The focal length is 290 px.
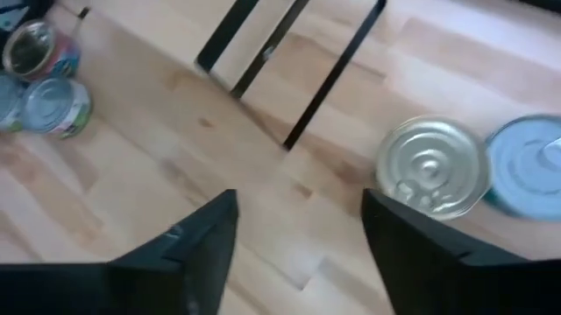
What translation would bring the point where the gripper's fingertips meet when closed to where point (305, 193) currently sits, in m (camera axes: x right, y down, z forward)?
(0.017, 0.020, 0.186)

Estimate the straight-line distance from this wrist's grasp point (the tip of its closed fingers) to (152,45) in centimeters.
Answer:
16.2

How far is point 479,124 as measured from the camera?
0.27 metres

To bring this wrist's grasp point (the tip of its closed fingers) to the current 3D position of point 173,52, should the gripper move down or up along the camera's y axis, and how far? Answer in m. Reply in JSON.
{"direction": "up", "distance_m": 0.087}

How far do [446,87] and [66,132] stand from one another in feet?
1.51

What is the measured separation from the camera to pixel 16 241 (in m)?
0.38

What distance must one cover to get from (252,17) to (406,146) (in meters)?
0.17

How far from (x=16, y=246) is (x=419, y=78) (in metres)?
0.54

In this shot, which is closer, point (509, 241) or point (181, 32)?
point (181, 32)

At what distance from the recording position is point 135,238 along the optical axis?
1.089 ft

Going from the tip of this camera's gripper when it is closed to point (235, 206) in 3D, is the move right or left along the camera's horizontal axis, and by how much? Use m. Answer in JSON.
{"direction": "left", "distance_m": 0.025}

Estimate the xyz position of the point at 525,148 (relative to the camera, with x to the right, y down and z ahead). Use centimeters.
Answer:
(19.9, -0.7, 22.8)

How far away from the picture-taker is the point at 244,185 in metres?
0.31

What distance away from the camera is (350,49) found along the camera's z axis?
317mm

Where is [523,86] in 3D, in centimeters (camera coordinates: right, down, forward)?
(23.0, -6.6, 26.6)

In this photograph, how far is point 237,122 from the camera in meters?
0.33

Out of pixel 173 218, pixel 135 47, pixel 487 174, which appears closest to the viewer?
pixel 487 174

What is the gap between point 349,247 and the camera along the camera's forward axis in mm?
274

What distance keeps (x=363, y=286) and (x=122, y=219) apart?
281mm

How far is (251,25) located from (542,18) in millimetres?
306

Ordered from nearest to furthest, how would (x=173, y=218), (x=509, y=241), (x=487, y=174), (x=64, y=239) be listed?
(x=487, y=174)
(x=509, y=241)
(x=173, y=218)
(x=64, y=239)

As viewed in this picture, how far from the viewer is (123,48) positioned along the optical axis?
0.41 meters

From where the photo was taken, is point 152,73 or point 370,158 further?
point 152,73

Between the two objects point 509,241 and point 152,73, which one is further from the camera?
point 152,73

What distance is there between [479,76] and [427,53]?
2.11 inches

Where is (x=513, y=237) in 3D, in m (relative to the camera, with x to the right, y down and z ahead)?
(0.201, 0.070, 0.243)

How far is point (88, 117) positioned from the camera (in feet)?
1.27
